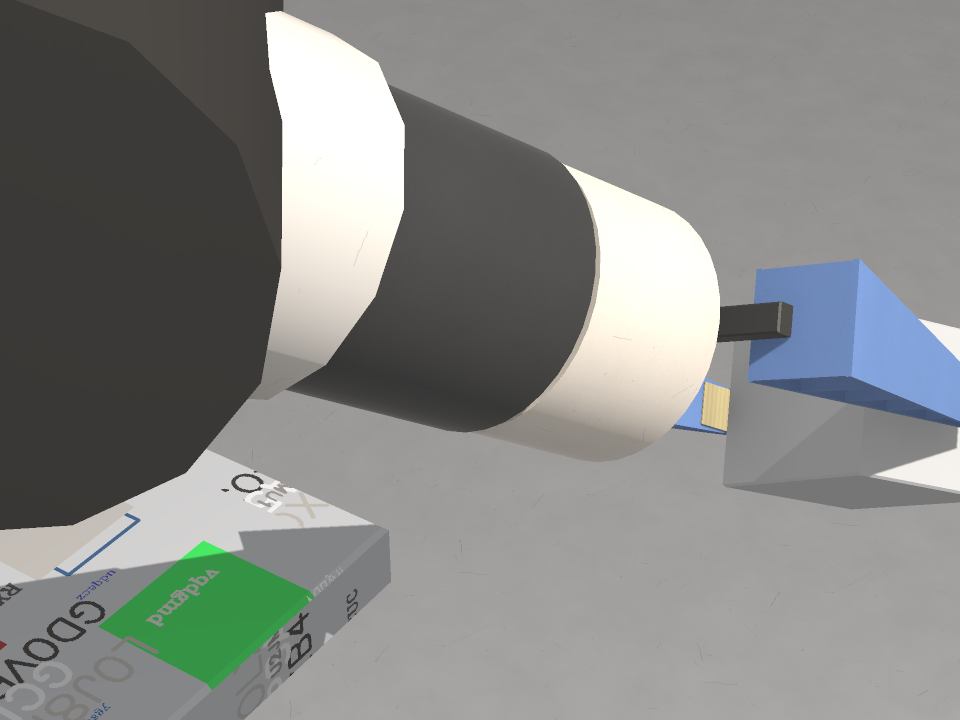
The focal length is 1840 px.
Q: Which object has the greater depth, the point at [665, 637] or the point at [486, 225]?
1: the point at [486, 225] 2: the point at [665, 637]
A: 2: the point at [665, 637]
Q: How far away does the point at [845, 331] sit from the point where this was shot?
1: 264mm 2: 448mm
A: 2: 448mm
Q: Check whether the point at [30, 494] lies at a greater depth than the point at [358, 706].
1: Yes 2: No
A: 2: No
Q: Depth to the point at [515, 454], please.
1: 1062mm 2: 2021mm 3: 3846mm 4: 7320mm
A: 2: 2021mm
Q: Estimate the camera's range to the point at [164, 266].
1: 671mm 2: 145mm 3: 313mm 4: 68mm
A: 3: 313mm
